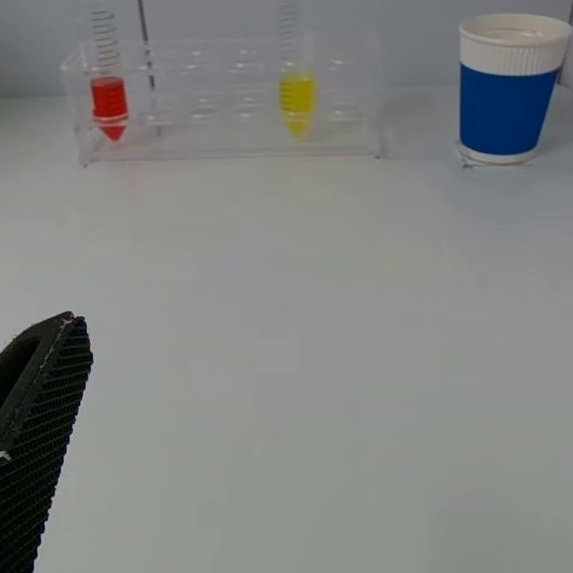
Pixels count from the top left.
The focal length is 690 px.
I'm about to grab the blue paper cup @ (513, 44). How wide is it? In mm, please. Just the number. 62
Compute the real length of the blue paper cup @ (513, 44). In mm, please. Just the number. 111
